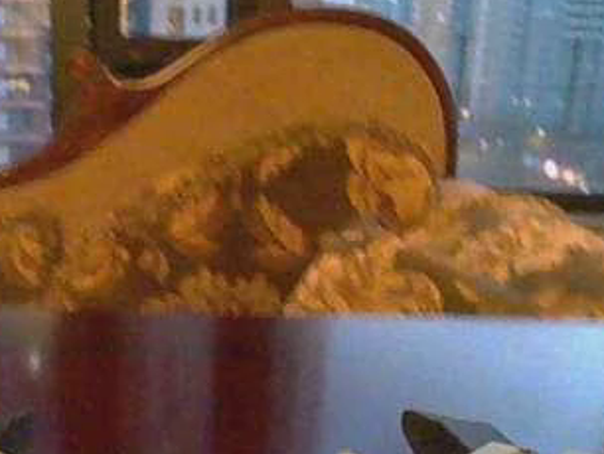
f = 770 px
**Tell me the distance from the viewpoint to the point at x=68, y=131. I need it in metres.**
Looks like 1.500 m.

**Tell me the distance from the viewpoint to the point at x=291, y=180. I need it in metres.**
Looks like 1.312 m.

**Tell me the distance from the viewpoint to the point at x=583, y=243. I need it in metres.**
Looks like 1.097 m.

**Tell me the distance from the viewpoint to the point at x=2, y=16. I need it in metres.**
Looks like 2.050 m.

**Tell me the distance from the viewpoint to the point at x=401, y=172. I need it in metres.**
Looks like 1.329 m.

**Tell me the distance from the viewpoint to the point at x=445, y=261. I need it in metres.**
Looks like 0.994 m.

